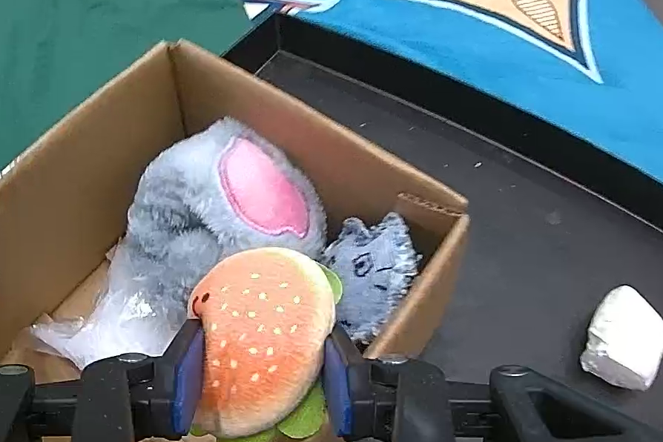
Suppose a depth sensor's output is colored so far things are bright and near things are dark. Which of the burger plush or the pink ear shows up darker? the burger plush
Does the burger plush miss out on being the more distant of it and the pink ear from the lens? yes
